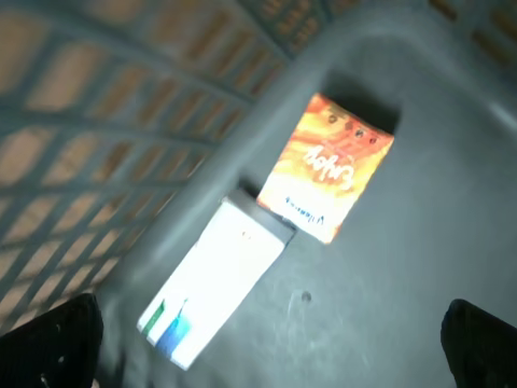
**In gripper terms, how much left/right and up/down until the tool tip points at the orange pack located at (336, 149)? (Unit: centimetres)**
That's 3.4 cm right and 0.9 cm up.

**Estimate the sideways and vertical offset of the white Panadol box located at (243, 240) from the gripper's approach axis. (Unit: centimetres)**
Shift 2.0 cm left and 5.2 cm down.

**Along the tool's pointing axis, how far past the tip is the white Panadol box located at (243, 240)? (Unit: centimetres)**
Something like 11.6 cm.

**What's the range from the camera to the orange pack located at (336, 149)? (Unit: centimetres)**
Around 19.6 cm.

